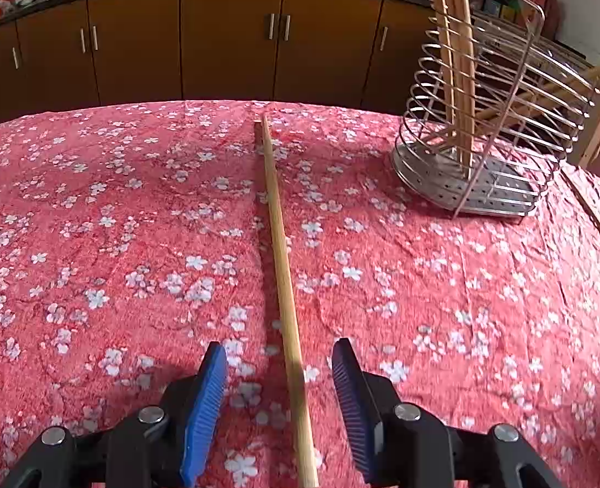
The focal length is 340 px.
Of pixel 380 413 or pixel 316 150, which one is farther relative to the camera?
pixel 316 150

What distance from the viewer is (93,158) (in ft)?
0.721

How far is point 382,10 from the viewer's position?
1058 millimetres

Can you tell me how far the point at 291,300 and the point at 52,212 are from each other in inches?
6.49

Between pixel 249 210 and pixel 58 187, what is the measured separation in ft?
0.467

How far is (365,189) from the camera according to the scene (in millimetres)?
229

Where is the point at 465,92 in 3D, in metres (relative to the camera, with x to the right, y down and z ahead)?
(0.107, -0.098, 0.183)

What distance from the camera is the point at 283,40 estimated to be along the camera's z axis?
3.739ft

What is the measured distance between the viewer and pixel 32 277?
0.140 m

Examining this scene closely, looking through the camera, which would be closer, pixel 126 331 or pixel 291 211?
pixel 126 331

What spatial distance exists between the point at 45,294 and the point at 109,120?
196 millimetres

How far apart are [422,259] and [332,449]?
0.394 feet

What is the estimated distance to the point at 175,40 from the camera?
107.5 centimetres

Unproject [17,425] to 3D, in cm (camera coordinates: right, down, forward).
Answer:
(-11.9, 7.5, 8.9)

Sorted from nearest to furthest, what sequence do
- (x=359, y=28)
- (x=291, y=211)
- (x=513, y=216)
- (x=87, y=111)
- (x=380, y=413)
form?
1. (x=380, y=413)
2. (x=291, y=211)
3. (x=513, y=216)
4. (x=87, y=111)
5. (x=359, y=28)

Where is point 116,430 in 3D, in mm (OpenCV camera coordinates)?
(-43, 44, 63)

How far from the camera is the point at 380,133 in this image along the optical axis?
0.970ft

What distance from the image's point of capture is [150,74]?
115.8 cm

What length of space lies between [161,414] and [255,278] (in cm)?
9.6

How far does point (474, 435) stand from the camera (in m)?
0.070

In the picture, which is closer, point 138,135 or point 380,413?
point 380,413

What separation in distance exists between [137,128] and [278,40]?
112.2 centimetres

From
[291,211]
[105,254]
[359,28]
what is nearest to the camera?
[105,254]
